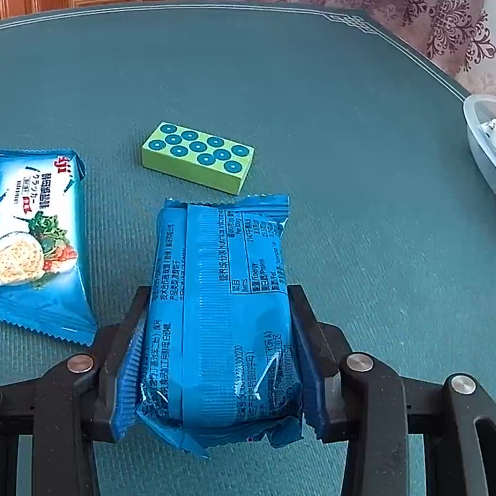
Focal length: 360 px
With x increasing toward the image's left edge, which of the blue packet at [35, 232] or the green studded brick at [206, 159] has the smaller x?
the green studded brick
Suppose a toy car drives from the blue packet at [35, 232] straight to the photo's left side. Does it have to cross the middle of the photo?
no
